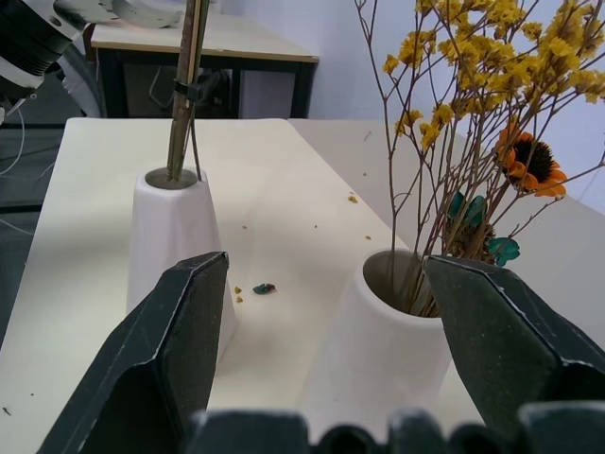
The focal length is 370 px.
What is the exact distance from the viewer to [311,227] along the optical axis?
1.591ft

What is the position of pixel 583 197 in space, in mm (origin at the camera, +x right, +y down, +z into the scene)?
(455, -48, 591)

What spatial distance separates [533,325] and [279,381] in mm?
257

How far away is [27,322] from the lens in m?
0.305

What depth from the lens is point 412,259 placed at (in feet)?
0.669

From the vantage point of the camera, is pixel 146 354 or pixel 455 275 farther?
pixel 455 275

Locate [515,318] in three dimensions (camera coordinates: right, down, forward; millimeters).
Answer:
(39, 16, 67)

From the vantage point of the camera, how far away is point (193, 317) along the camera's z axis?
0.235 feet

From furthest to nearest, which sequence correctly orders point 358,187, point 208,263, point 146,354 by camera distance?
point 358,187
point 208,263
point 146,354

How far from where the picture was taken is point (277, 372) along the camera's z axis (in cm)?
29.9

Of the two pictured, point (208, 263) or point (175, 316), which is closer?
point (175, 316)

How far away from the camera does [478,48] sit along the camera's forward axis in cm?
15.1

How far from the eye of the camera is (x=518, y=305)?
0.225ft

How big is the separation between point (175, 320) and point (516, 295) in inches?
2.49

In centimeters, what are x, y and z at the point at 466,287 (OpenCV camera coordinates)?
(3.8, 1.4, 8.4)

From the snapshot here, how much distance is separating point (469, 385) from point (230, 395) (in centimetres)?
23.1

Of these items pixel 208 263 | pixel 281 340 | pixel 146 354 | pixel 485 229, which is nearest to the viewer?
pixel 146 354

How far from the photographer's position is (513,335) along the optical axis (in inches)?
2.64

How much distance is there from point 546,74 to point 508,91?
0.041ft

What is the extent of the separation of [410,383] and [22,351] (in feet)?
0.934

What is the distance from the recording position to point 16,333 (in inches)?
11.61

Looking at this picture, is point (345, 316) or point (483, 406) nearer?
point (483, 406)

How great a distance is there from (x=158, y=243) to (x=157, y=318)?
164 mm
